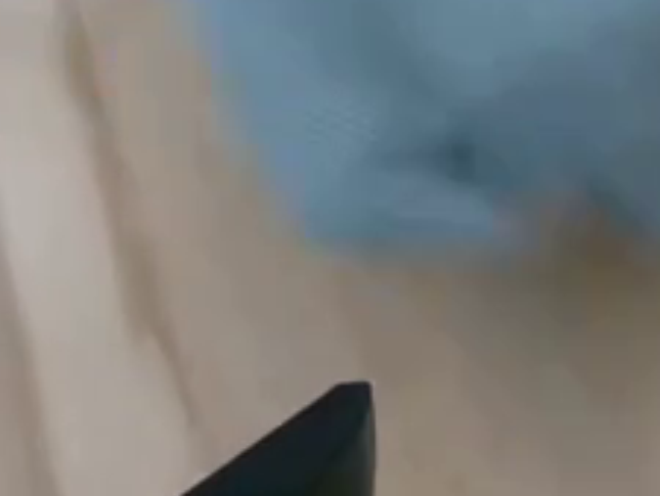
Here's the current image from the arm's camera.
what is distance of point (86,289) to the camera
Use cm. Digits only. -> 27.9
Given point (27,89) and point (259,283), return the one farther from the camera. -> point (27,89)
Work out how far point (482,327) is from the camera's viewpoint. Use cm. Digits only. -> 20.7
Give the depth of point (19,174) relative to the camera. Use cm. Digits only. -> 31.1
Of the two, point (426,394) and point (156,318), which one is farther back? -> point (156,318)
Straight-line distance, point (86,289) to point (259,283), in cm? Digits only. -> 6.1
